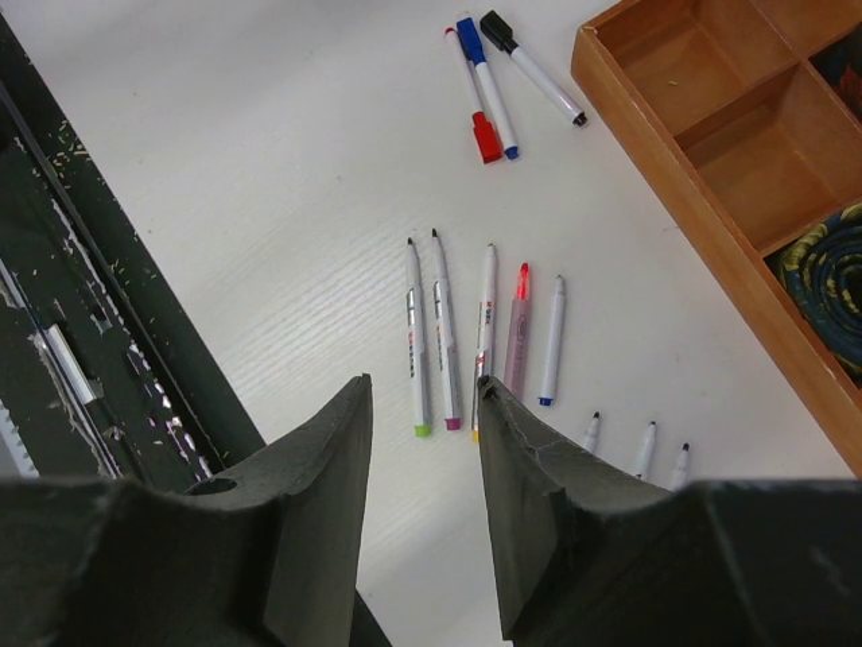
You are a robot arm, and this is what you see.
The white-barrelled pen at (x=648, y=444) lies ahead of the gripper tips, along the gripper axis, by 6.2 cm.
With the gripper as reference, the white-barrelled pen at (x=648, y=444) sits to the right.
